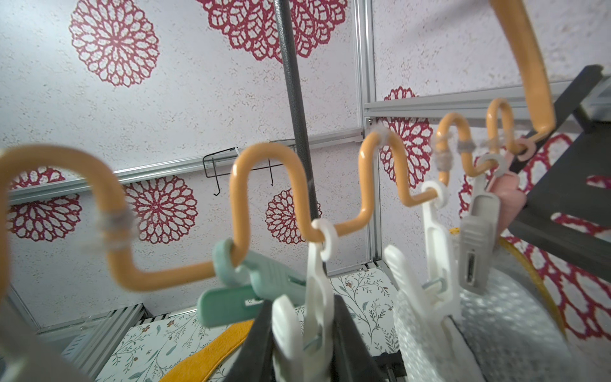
### Work out how far the white clothespin at (314, 297) is from the camera's viewpoint. Tell me briefly.
79 millimeters, roughly.

### So how far away from us is the spot at pixel (106, 298) in this picture? Tell me briefly.
Maybe 630 millimeters.

### Compute the norm of the vector from the white clothespin at (314, 297) to the spot at pixel (191, 235). Tell me briefly.
They're about 635 millimeters apart.

